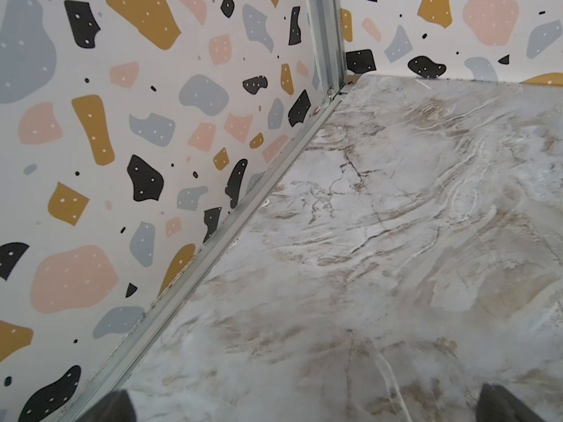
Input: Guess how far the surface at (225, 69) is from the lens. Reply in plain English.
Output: Looking through the camera, the surface at (225, 69) is about 14.6 in away.
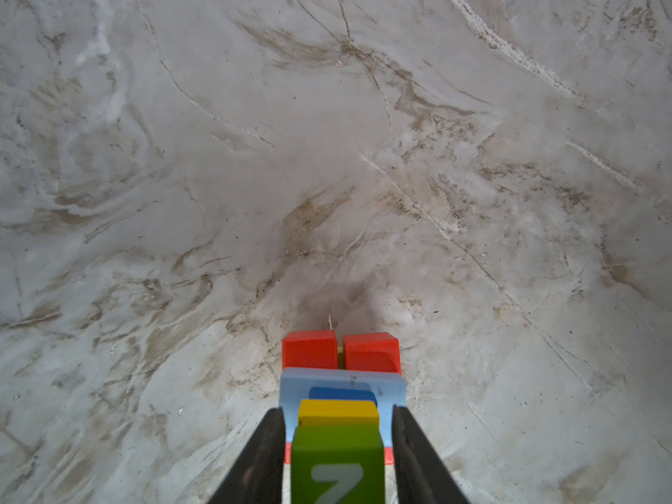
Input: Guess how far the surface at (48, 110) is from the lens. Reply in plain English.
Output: Looking through the camera, the surface at (48, 110) is about 8.2 in away.
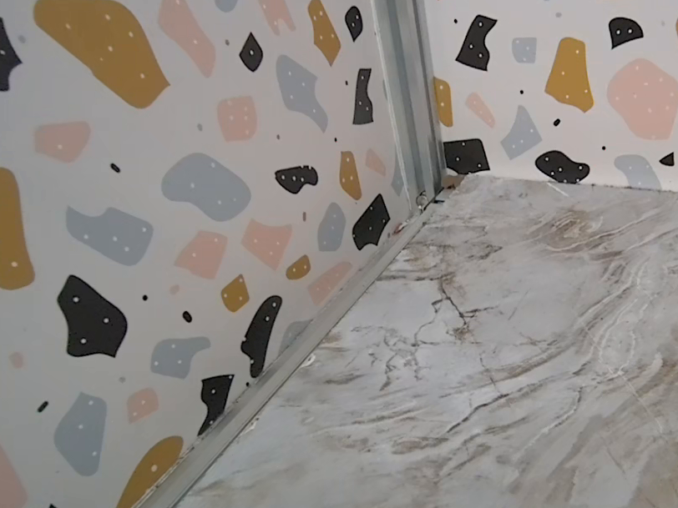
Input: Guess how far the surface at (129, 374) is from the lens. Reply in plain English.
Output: Looking through the camera, the surface at (129, 374) is about 13.7 in away.
